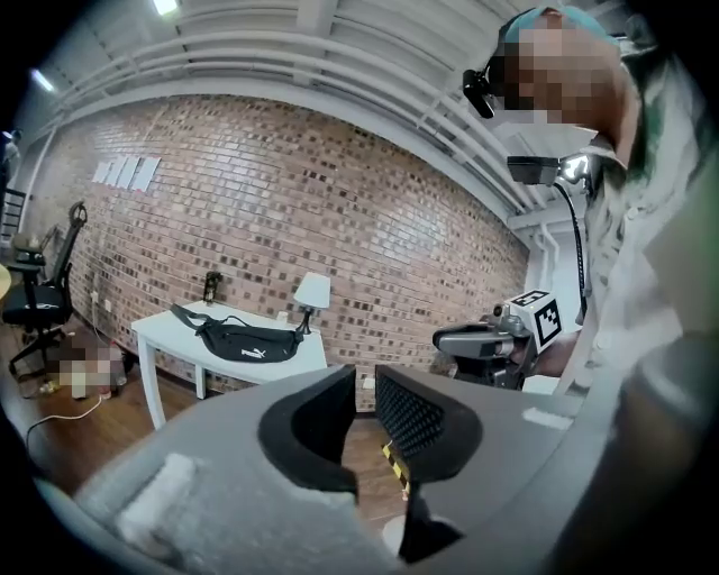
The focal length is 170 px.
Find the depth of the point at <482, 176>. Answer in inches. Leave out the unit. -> 58.2
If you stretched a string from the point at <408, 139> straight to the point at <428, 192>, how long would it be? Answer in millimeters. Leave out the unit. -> 538
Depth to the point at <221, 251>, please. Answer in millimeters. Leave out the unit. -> 903
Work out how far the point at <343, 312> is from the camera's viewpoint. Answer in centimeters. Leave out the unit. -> 117.4
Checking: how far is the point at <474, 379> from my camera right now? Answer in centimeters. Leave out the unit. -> 21.3
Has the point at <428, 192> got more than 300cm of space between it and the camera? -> nope
